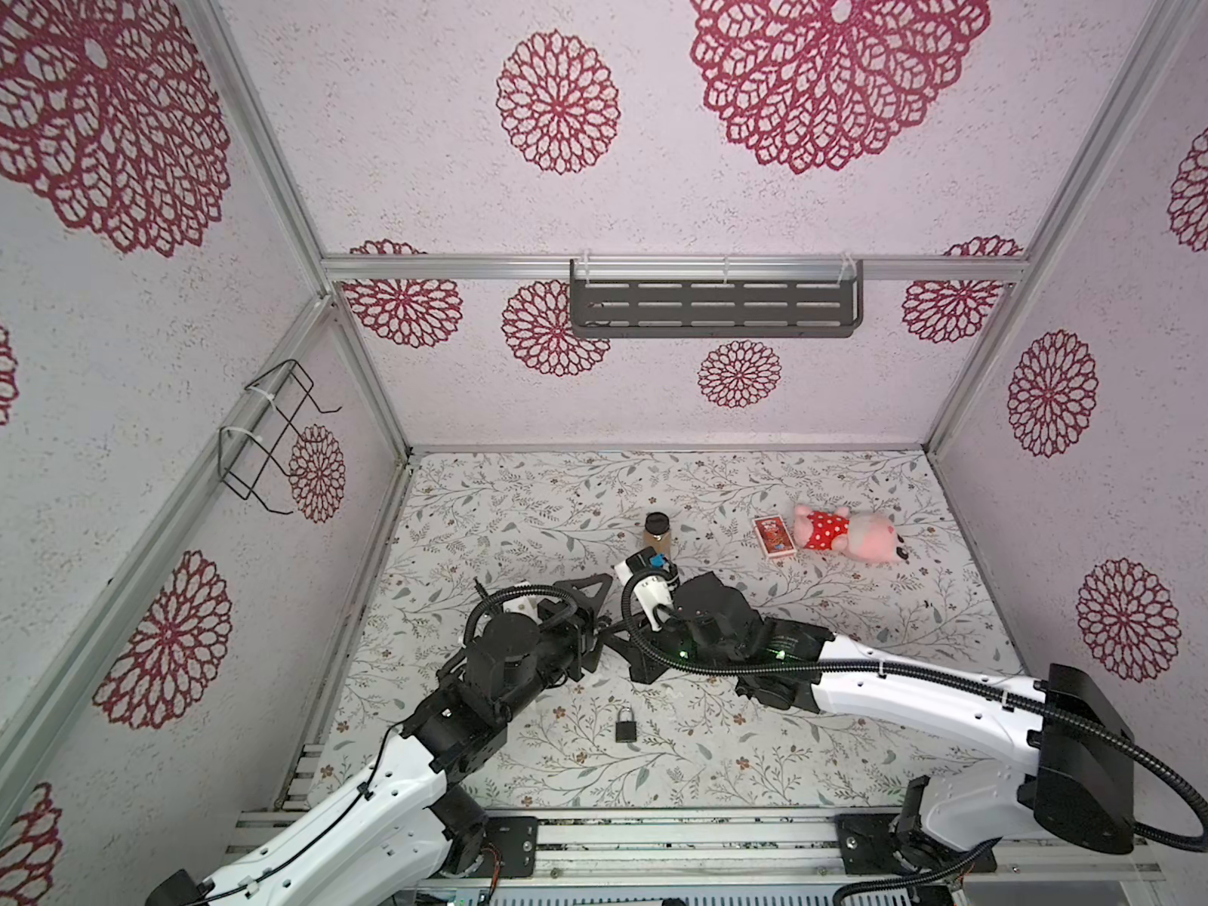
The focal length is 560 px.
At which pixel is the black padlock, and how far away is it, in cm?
(624, 731), 85.0 cm
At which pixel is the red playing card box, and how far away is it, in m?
(772, 532), 1.070 m
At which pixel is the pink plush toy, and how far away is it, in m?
(872, 537), 1.008 m
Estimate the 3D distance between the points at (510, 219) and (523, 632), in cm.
67.5
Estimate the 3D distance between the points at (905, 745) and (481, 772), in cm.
63.2
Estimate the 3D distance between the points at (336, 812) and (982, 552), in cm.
115.5
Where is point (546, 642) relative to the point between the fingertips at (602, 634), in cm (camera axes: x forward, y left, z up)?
-7.8, 5.9, 0.9
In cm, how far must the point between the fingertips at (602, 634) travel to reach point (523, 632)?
17.5
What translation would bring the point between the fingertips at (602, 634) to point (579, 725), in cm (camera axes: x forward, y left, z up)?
13.0, 4.4, -16.9
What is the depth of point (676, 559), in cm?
105.3
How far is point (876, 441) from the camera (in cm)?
127.6
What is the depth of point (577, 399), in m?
1.185
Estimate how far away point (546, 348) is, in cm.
109.0
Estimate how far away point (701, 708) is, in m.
0.878
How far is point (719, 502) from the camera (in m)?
1.146
